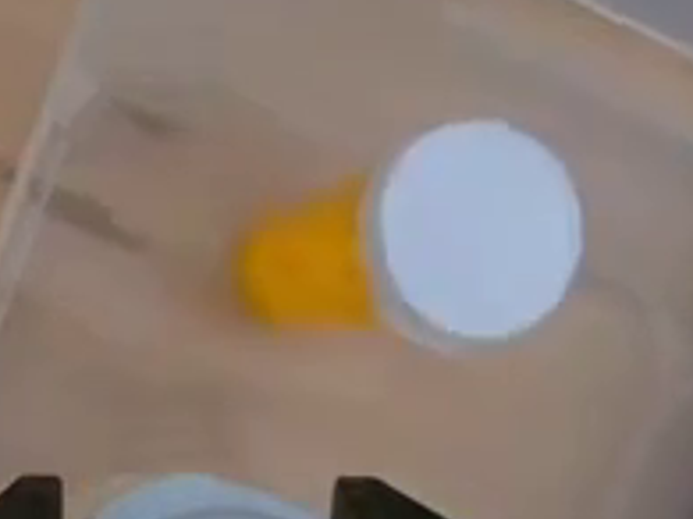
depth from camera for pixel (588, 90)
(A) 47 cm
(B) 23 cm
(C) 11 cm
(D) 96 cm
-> B
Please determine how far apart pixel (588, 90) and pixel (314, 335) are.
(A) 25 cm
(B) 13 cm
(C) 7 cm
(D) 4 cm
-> C
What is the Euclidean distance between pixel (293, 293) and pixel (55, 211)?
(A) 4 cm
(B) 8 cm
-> A
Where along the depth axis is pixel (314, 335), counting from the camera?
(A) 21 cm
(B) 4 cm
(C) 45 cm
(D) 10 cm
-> A
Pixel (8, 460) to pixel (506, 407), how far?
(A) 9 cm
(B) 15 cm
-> A
